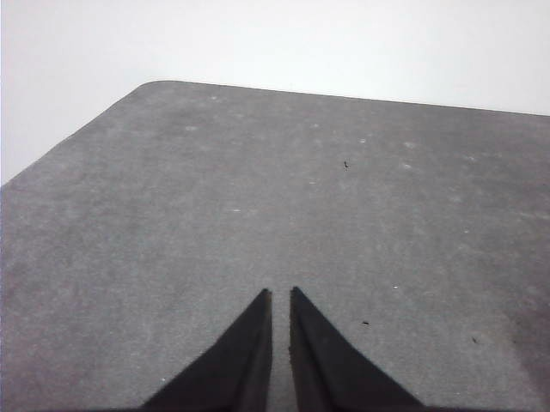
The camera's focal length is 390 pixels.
I'm checking: the spot at pixel (60,251) further than 20 centimetres from the camera? yes
What's the straight distance from the spot at pixel (71,195) over to the spot at pixel (83,396)? about 22 centimetres
The spot at pixel (214,283) or the spot at pixel (83,396): which one is nearer the camera? the spot at pixel (83,396)
From this vantage point, how far off is the spot at pixel (187,316)? about 27 centimetres
Given the spot at pixel (23,337) and the spot at pixel (428,230), return the one closer to the camera. the spot at pixel (23,337)
the depth at the spot at pixel (71,195)? about 38 centimetres
Find the real distance, not the image one, between the spot at pixel (23,337) and the spot at pixel (428,230). about 33 centimetres
